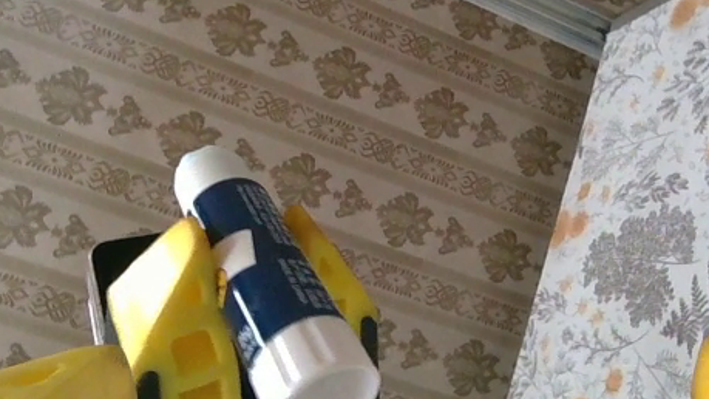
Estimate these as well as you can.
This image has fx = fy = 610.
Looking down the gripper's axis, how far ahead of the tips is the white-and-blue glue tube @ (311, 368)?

The approach depth from the fingertips to the white-and-blue glue tube @ (311, 368) is about 2.1 centimeters.

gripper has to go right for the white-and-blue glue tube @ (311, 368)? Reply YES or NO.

NO.

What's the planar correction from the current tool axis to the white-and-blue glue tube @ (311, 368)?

The alignment correction needed for the white-and-blue glue tube @ (311, 368) in the gripper's own frame is 2.0 centimeters left and 2.0 centimeters down.

